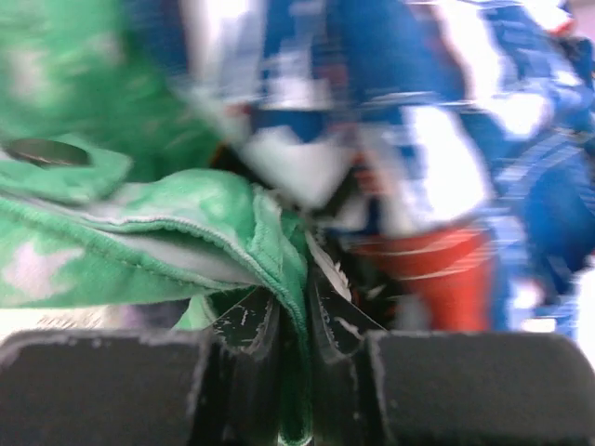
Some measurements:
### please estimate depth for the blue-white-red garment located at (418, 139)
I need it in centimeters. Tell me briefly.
In this image, the depth of the blue-white-red garment located at (418, 139) is roughly 10.0 cm.

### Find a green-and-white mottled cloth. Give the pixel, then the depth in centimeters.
(140, 232), 10.7 cm

